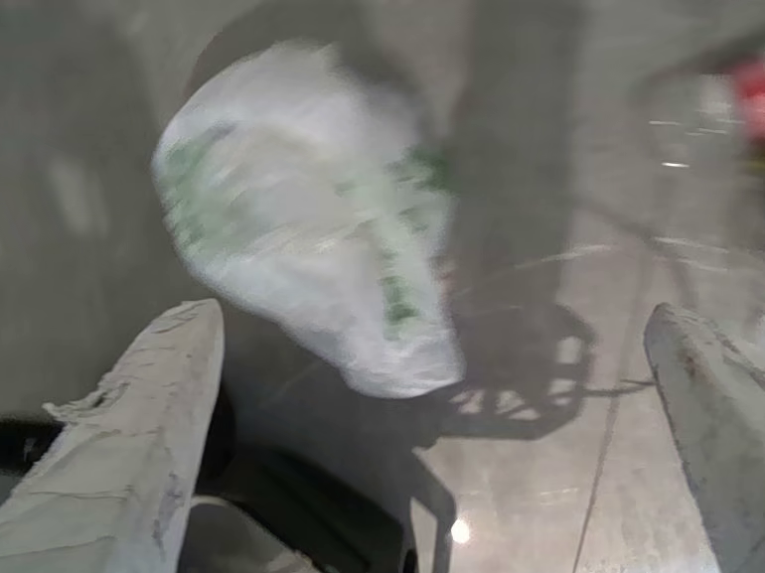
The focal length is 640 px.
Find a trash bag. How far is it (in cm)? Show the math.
Pixel: (295, 172)
Edges: (184, 106), (439, 286)
Apparent size = √((439 - 184)² + (286 - 106)²) = 312 px
True size ≈ 23.5 cm
Depth = focal length · true size / apparent size = 640 · 23.5 / 312 = 48.2 cm
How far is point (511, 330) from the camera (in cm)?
63.4
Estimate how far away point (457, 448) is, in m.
0.68
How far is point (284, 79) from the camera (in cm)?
44.9
